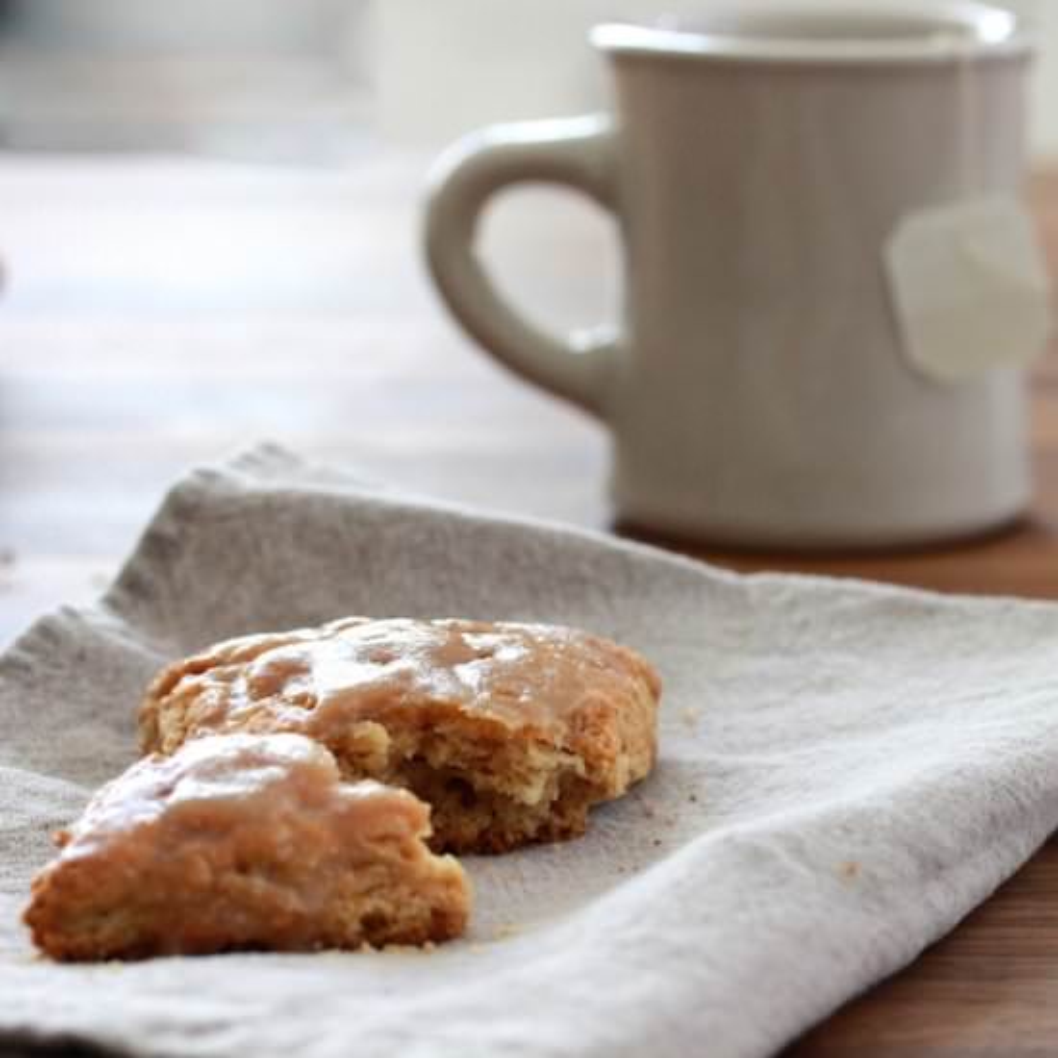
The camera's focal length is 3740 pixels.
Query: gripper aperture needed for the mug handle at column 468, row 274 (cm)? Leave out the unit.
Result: 3.7
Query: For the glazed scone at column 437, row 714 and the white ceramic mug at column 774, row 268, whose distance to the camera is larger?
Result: white ceramic mug
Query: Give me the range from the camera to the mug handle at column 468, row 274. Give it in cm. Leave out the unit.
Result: 72.7
